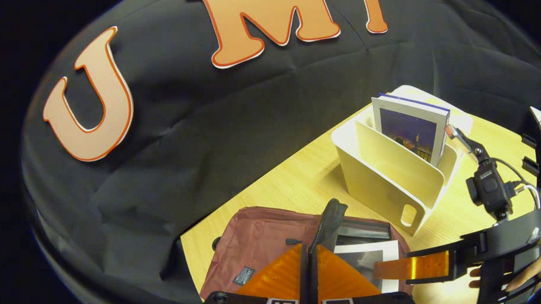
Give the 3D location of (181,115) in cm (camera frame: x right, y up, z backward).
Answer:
(-20.1, 9.7, -38.5)

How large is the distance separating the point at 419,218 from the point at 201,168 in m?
0.527

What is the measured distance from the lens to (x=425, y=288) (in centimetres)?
17.5

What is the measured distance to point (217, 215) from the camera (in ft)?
1.903

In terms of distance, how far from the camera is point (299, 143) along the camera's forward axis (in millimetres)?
632

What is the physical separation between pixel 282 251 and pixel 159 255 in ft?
1.437

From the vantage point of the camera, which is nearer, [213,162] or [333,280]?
[333,280]

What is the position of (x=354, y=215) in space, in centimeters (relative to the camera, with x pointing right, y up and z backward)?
(20.3, -17.5, -40.3)

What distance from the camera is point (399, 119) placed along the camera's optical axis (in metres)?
0.310

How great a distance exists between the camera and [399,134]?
1.084 feet

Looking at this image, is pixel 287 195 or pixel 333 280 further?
pixel 287 195

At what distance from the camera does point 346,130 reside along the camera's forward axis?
1.269 ft

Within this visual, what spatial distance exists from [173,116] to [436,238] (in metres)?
0.658

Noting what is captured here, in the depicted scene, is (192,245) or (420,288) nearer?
(420,288)

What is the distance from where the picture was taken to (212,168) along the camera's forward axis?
51.4 cm

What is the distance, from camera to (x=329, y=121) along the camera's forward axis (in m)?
0.644

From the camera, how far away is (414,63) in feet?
2.052

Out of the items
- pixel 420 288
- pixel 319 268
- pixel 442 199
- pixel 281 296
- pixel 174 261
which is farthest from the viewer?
pixel 174 261

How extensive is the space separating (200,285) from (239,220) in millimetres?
305

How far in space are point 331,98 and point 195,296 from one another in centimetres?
87.1

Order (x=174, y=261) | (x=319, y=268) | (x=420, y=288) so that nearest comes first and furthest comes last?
(x=319, y=268)
(x=420, y=288)
(x=174, y=261)

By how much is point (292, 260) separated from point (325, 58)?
55.9 centimetres

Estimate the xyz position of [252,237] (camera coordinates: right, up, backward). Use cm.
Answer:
(-4.5, -20.1, -36.0)
